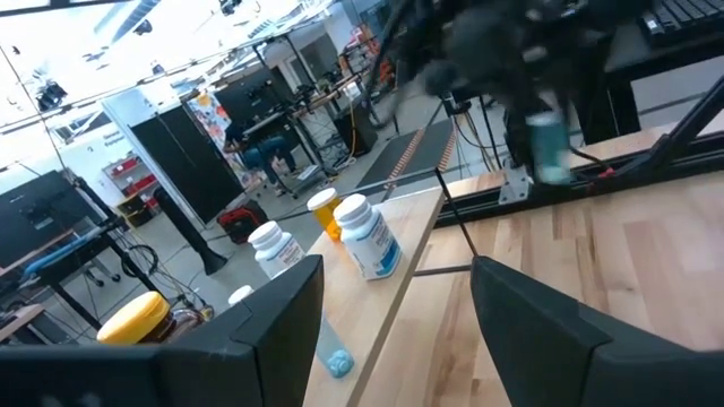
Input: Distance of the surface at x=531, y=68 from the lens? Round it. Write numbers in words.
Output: One foot
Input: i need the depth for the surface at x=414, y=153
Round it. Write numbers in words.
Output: Twelve feet
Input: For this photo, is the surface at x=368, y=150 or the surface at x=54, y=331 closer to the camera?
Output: The surface at x=54, y=331
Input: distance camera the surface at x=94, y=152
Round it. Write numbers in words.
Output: Fourteen feet
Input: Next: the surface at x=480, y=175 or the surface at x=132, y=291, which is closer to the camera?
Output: The surface at x=480, y=175
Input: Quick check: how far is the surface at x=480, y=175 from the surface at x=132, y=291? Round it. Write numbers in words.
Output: Thirteen feet
